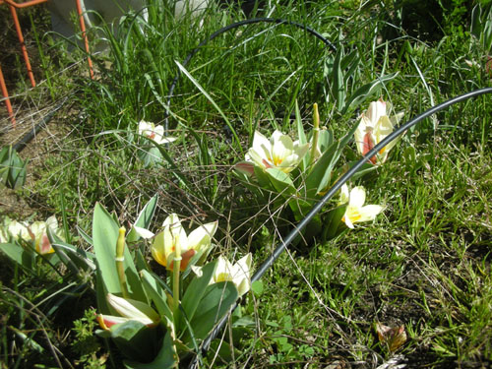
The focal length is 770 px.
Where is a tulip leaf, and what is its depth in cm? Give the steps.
Position in the image: (108, 256)
Edges: (95, 205), (135, 299)
Size in pixels = √((135 - 95)² + (299 - 205)²) = 102 px
Actual size ≈ 13.9 cm
Distance from the camera = focal length × actual size / size in pixels = 770 × 13.9 / 102 = 104.9 cm
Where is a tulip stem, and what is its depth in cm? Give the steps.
Position in the image: (176, 276)
Edges: (175, 322), (177, 236)
Size in pixels = √((177 - 175)² + (322 - 236)²) = 86 px
Actual size ≈ 11.2 cm
Distance from the camera = focal length × actual size / size in pixels = 770 × 11.2 / 86 = 100.3 cm
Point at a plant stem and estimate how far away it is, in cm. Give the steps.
Position in the image: (121, 261)
Edges: (120, 228), (124, 297)
Size in pixels = √((124 - 120)² + (297 - 228)²) = 69 px
Actual size ≈ 8.8 cm
Distance from the camera = focal length × actual size / size in pixels = 770 × 8.8 / 69 = 98.2 cm
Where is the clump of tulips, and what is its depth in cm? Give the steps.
Position in the image: (317, 168)
Edges: (250, 188), (394, 145)
Size in pixels = √((394 - 250)² + (188 - 145)²) = 150 px
Actual size ≈ 24.2 cm
Distance from the camera = focal length × actual size / size in pixels = 770 × 24.2 / 150 = 124.2 cm
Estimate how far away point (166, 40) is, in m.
1.590
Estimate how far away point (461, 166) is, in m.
1.469
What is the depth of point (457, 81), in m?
1.630
